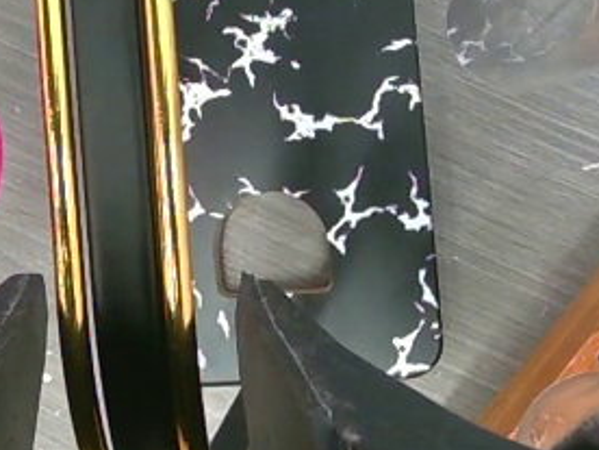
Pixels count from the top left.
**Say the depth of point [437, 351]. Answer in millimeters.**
380 mm

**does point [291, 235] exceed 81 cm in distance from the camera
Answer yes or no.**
No

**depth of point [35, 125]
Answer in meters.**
0.403 m

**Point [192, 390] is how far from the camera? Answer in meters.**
0.126 m

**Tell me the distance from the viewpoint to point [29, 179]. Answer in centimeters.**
40.4 cm

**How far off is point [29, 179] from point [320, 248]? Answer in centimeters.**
14.5 cm

